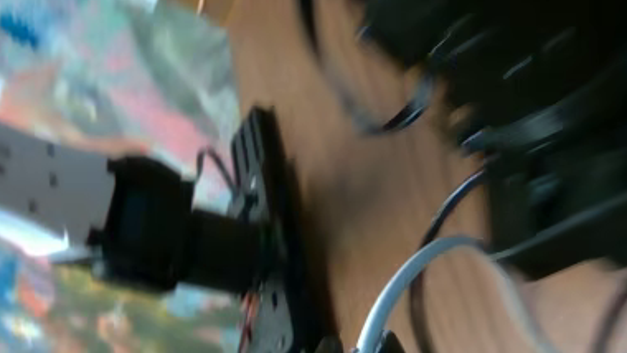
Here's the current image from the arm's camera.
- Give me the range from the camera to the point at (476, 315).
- approx. 10.3 in
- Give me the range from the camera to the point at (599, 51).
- approx. 4.1 in
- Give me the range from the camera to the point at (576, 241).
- approx. 4.4 in
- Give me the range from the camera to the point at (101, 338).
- approx. 56.5 in
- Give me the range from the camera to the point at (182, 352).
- approx. 60.5 in
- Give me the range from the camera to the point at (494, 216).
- approx. 5.1 in
